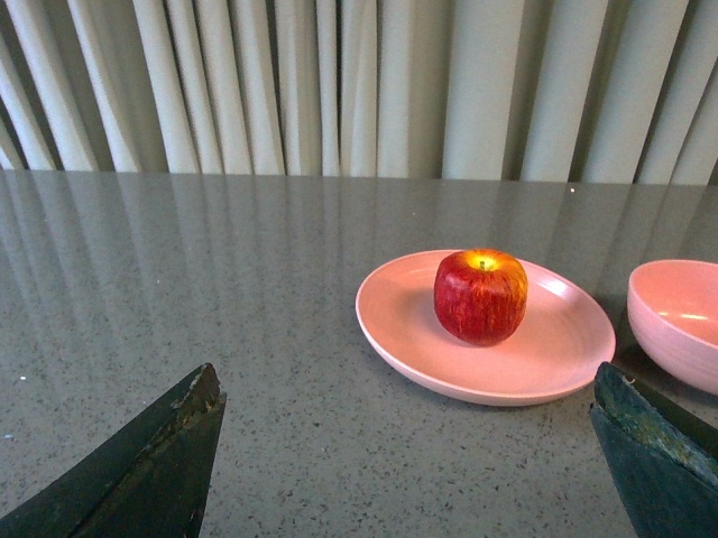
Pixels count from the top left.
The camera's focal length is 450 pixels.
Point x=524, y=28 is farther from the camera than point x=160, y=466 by 55.7 centimetres.
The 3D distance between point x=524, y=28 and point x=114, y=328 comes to 64.5 centimetres.
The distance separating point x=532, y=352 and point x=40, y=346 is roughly 38.2 centimetres.
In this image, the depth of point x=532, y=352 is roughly 34.2 centimetres.
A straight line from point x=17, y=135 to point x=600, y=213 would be 91.4 centimetres long.
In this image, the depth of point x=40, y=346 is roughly 34.7 centimetres.
